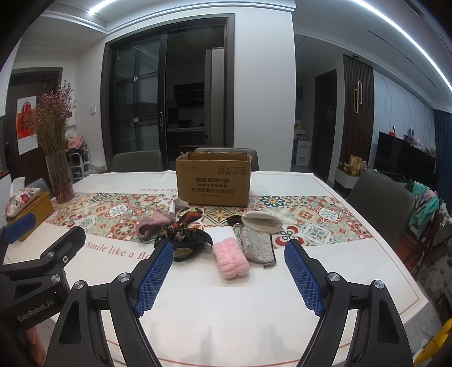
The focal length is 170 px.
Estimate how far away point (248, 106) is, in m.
1.48
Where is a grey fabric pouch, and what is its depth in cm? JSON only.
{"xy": [257, 245], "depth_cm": 38.1}
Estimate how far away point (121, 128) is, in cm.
171.1
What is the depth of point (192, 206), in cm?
57.7
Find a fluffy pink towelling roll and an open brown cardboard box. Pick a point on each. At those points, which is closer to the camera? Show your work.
Fluffy pink towelling roll: at (230, 258), depth ≈ 31.2 cm
Open brown cardboard box: at (213, 180), depth ≈ 53.4 cm
Compare the depths: 31.2 < 53.4
Closer to the camera: fluffy pink towelling roll
